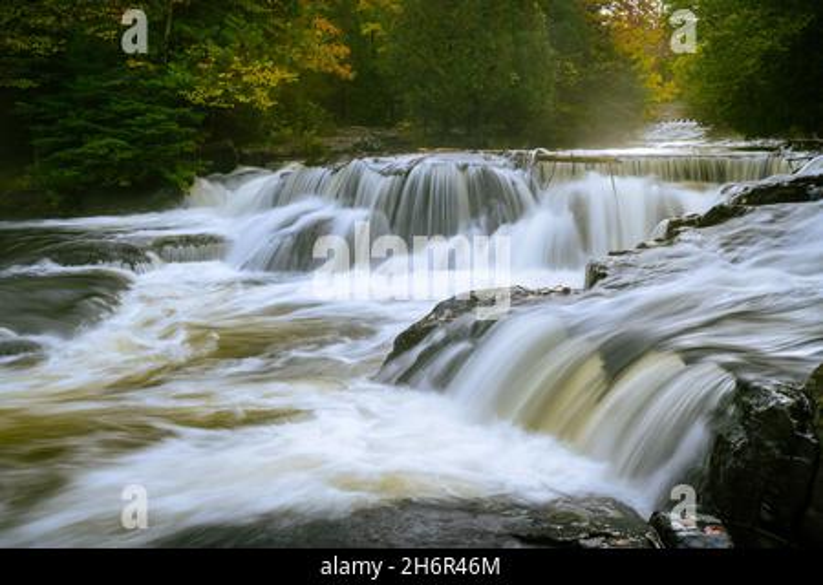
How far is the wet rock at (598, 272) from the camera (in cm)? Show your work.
Edges: (592, 260), (592, 287)
Physical size ≈ 25.0 cm
Size in pixels = 287 - 260 = 27 px
Focal length ≈ 780 px
Depth = focal length × physical size / size in pixels = 780 × 25.0 / 27 = 722.2 cm
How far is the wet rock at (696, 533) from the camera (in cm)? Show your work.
Edges: (652, 529), (729, 532)
Physical size ≈ 33.4 cm
Size in pixels = √((729 - 652)² + (532 - 529)²) = 77 px
Depth = focal length × physical size / size in pixels = 780 × 33.4 / 77 = 338.3 cm
